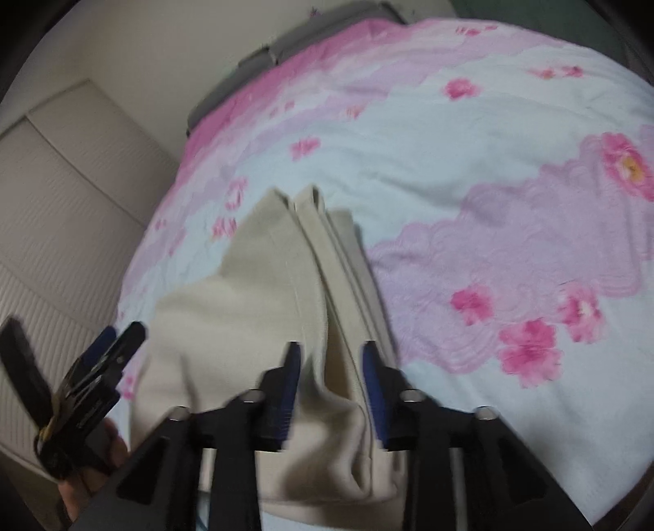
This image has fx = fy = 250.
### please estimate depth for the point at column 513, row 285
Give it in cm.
about 13.8 centimetres

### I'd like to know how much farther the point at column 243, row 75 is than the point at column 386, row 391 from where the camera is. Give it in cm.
about 122.5 centimetres

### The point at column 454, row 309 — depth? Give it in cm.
about 15.7 centimetres

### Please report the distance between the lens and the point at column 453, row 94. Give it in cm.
about 23.7 centimetres

